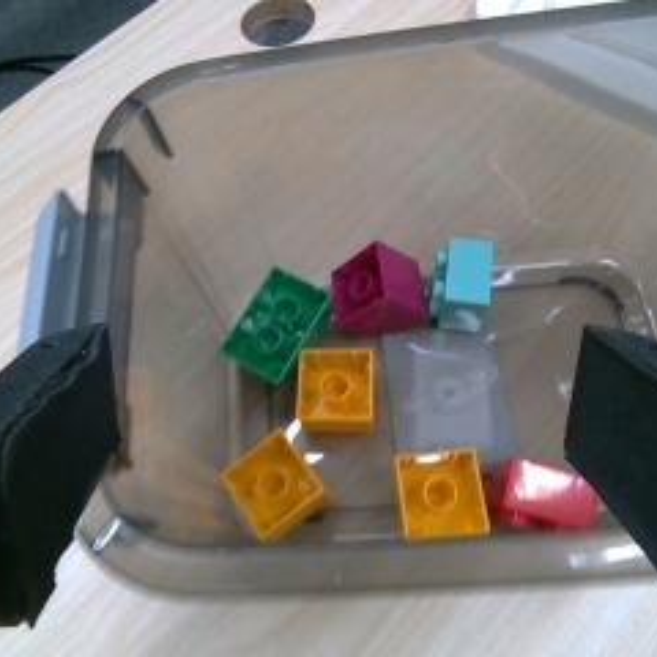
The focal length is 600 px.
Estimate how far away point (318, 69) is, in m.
0.196
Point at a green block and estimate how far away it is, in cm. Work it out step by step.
Pixel: (280, 324)
Edge pixels: (249, 370), (307, 283)
Size in the image = √((307 − 249)² + (370 − 283)²) = 105 px
True size ≈ 4.9 cm
Depth = focal length × true size / size in the image = 600 × 4.9 / 105 = 28.0 cm
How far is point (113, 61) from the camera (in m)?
0.397
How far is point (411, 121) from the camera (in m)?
0.218
